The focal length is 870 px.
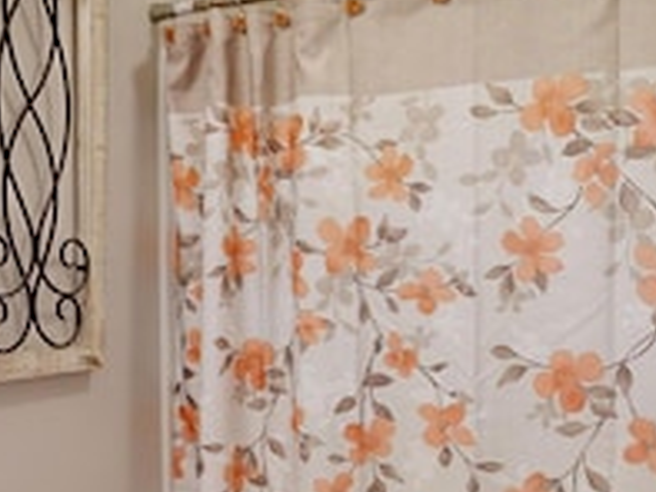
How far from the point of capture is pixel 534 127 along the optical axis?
1.49m

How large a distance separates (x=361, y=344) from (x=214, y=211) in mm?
370

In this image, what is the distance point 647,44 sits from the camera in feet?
4.76

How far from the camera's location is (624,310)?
4.70ft

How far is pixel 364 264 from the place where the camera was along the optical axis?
1.58 m

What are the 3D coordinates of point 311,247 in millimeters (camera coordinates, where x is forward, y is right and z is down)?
(1610, -39, 10)

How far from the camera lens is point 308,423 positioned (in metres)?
1.60

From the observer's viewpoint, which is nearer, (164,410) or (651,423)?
(651,423)

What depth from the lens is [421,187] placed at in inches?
61.3

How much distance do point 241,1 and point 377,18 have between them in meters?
0.25

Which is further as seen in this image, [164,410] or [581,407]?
[164,410]

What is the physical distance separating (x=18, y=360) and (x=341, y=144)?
2.24ft

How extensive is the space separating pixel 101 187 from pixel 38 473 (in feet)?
1.68

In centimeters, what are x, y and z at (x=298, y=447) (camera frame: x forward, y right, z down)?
(160, -6, 38)

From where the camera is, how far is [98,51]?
153 cm

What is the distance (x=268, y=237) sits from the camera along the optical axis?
165 cm

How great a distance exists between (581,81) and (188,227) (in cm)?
73

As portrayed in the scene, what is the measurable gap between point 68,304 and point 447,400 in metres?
0.68

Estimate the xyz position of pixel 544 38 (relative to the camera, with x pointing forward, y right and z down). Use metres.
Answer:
(1.50, 0.33, -0.32)

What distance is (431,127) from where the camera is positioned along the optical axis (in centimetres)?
156
